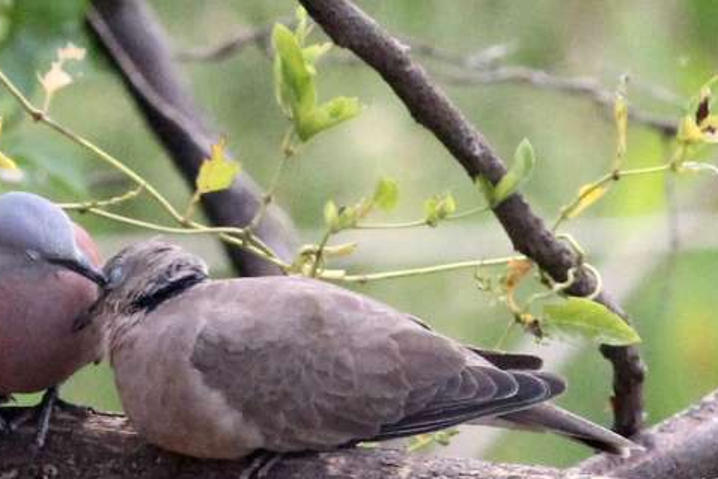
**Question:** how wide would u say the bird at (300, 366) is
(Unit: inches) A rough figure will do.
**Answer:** ~3 inches

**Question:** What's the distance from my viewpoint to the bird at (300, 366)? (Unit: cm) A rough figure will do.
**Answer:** ~88 centimetres

